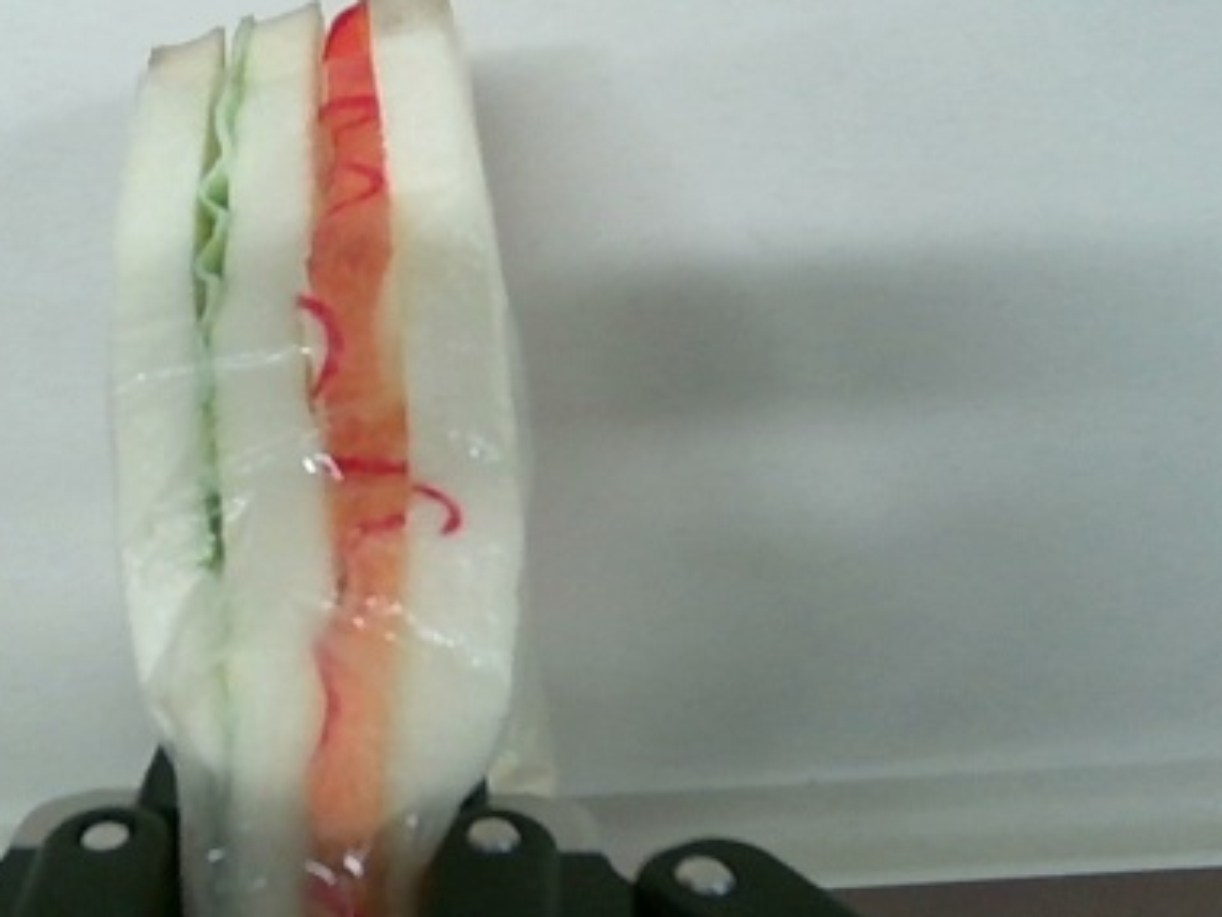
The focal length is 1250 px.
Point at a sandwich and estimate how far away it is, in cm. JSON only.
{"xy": [316, 519], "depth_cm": 13.3}
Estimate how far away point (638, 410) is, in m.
0.256
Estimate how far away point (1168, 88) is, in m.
0.239
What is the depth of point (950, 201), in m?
0.245
